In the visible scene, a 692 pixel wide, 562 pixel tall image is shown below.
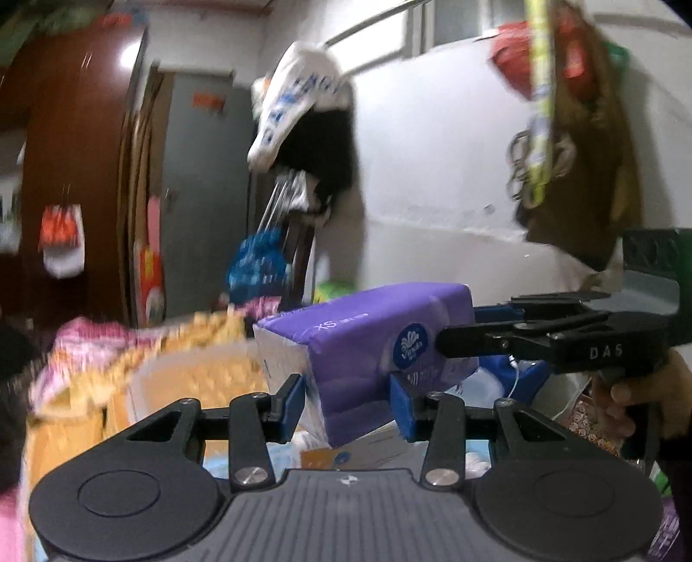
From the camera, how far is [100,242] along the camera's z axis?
5.424 ft

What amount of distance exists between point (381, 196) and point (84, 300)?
2014 mm

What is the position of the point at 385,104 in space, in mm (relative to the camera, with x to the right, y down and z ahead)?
(154, -823, 1110)

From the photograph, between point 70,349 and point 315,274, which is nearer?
point 70,349

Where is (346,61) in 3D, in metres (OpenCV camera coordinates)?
(-0.004, -1.216, 1.250)

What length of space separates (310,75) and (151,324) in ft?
6.57

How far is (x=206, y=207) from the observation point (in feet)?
7.56

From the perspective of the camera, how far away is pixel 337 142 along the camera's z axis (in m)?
1.24

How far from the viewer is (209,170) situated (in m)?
2.21

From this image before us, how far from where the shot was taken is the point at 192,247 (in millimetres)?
2324

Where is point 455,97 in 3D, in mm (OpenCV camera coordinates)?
(356, -693, 851)

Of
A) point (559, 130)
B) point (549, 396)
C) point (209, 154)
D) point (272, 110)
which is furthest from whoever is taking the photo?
point (209, 154)

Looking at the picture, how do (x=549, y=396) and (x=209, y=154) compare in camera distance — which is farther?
(x=209, y=154)

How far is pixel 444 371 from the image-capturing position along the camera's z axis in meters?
0.18

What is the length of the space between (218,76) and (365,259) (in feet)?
7.22

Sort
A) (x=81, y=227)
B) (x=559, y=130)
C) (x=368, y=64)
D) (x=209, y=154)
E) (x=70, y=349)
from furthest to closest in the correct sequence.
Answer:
(x=209, y=154) → (x=81, y=227) → (x=368, y=64) → (x=70, y=349) → (x=559, y=130)

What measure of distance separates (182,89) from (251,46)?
85.3 centimetres

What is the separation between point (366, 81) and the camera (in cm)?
116.9

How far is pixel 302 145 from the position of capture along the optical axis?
111.5 cm

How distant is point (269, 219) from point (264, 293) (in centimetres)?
55.9

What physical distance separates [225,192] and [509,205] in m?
2.21

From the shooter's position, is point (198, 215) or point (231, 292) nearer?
point (231, 292)

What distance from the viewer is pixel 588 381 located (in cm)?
60.0
